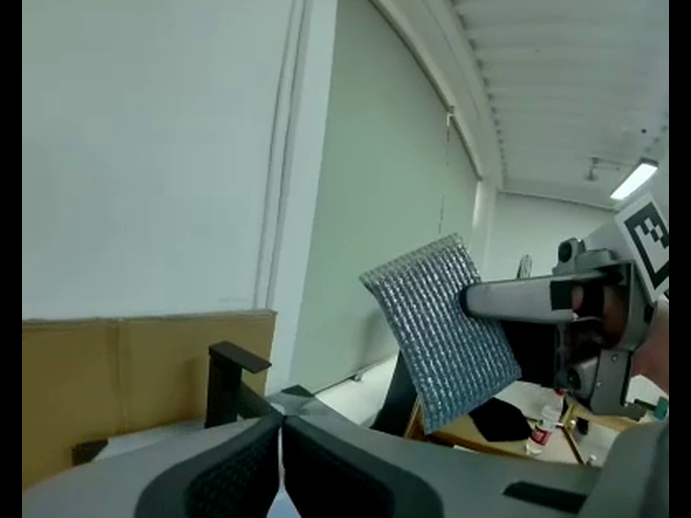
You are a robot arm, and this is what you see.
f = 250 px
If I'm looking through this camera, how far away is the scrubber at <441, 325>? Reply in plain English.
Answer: Maybe 19.6cm.
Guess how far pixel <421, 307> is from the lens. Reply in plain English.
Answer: Around 20.0cm.
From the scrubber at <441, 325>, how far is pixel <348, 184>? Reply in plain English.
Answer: Approximately 87.9cm.
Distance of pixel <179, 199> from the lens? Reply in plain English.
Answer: I'd say 34.9cm.
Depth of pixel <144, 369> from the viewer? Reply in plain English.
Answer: The camera is 28.5cm from pixel <144, 369>.
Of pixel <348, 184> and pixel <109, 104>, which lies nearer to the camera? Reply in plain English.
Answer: Pixel <109, 104> sits closer.
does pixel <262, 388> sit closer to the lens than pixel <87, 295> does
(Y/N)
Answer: N
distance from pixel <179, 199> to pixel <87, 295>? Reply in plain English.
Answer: It's about 21.3cm.
